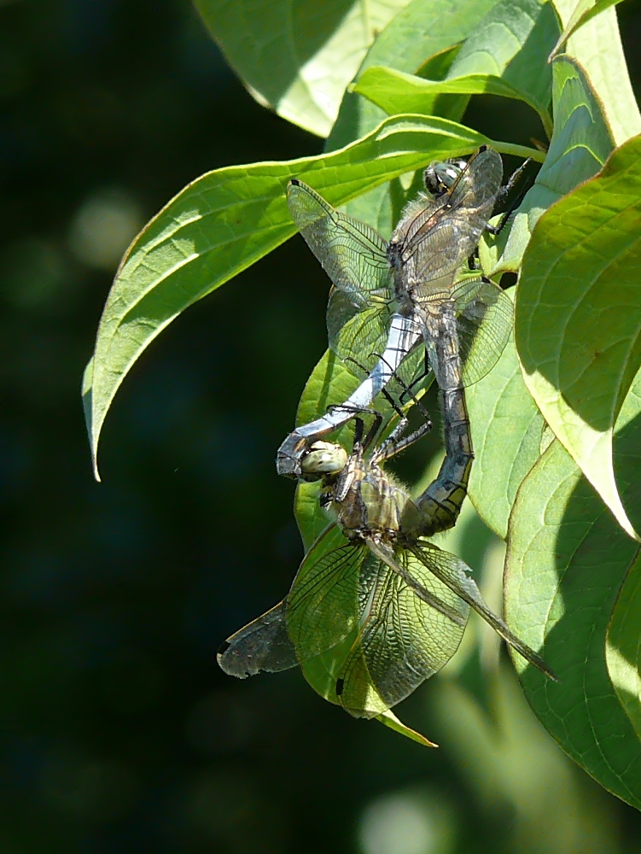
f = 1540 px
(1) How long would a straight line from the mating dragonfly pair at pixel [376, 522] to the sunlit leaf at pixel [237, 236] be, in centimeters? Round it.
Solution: The segment joining the mating dragonfly pair at pixel [376, 522] and the sunlit leaf at pixel [237, 236] has a length of 4 centimeters.
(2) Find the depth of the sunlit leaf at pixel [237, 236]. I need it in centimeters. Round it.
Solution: From the viewpoint of this photo, the sunlit leaf at pixel [237, 236] is 19 centimeters away.
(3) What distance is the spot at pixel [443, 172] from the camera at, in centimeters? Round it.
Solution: The distance from the camera to the spot at pixel [443, 172] is 21 centimeters.
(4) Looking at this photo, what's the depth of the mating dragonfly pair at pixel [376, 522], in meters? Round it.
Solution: The camera sees the mating dragonfly pair at pixel [376, 522] at a depth of 0.21 meters.
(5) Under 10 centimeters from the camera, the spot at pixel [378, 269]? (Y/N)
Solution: N
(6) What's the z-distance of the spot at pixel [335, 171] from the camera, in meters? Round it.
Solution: The spot at pixel [335, 171] appears at a camera distance of 0.19 meters.
